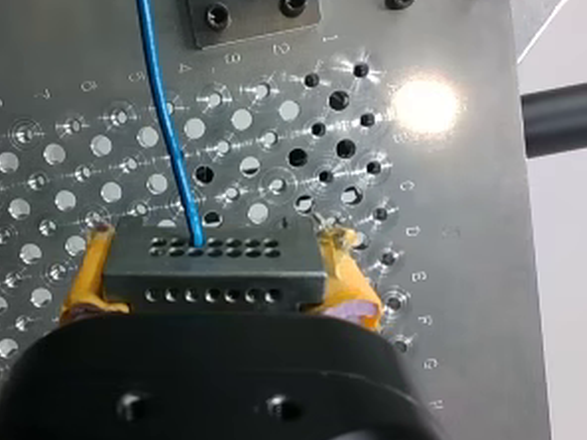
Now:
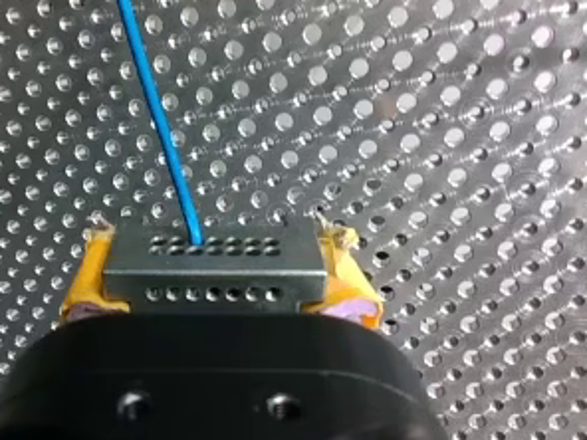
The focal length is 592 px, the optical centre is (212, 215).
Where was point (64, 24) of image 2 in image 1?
out of view
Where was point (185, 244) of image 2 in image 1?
on the gripper
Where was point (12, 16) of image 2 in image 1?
out of view
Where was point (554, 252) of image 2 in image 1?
out of view
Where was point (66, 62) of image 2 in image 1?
out of view
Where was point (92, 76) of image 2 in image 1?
out of view
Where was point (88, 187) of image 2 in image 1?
out of view
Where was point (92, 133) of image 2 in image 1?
out of view
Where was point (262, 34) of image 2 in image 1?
out of view
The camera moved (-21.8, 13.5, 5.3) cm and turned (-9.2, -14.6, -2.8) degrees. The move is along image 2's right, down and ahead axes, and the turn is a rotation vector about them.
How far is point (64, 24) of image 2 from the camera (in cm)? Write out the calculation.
Match in image 1: out of view, so can't triangulate
Estimated depth: about 32.5 cm
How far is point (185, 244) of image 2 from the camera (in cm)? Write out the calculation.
Match in image 1: it moves with the camera, so can't triangulate
Estimated depth: about 11.9 cm
